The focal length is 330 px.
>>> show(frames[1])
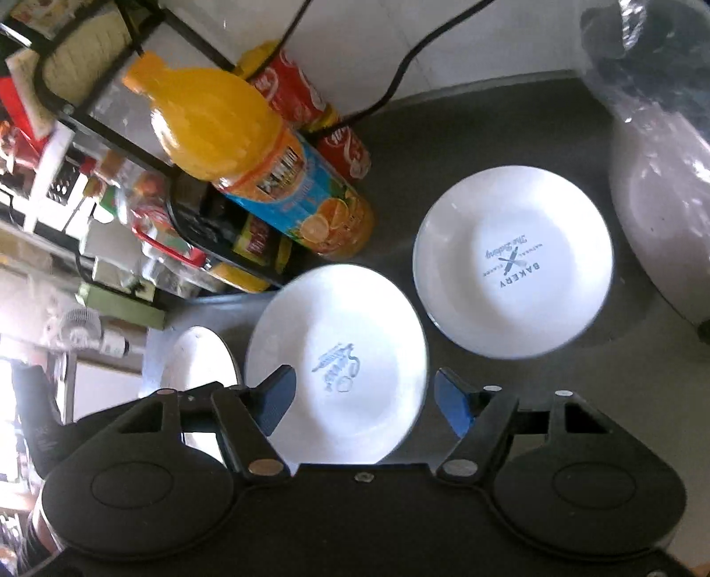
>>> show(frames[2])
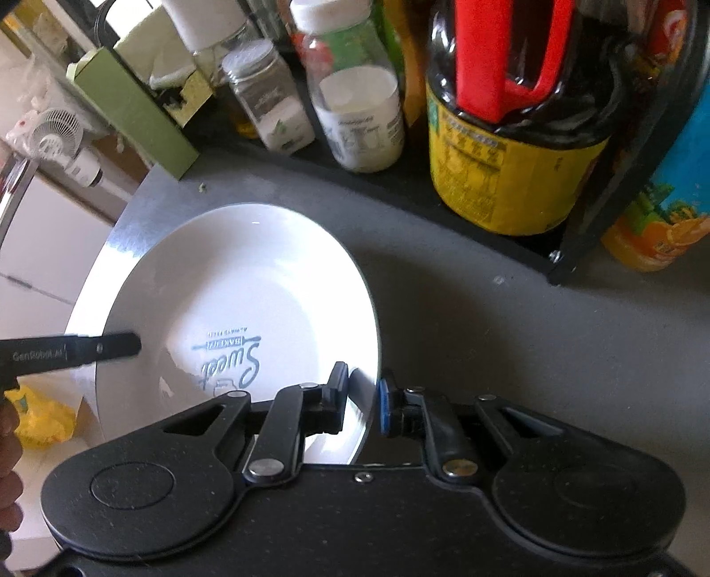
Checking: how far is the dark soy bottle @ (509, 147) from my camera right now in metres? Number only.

0.119

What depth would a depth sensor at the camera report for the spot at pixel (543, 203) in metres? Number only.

0.147

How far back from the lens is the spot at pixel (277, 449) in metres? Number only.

0.061

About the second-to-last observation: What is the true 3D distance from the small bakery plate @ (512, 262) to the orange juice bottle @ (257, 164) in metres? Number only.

0.231

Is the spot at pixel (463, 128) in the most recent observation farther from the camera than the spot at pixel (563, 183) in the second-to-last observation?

No

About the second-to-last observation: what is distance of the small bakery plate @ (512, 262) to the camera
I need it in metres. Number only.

0.278

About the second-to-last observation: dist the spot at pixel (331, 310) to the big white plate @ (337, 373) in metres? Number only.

0.066

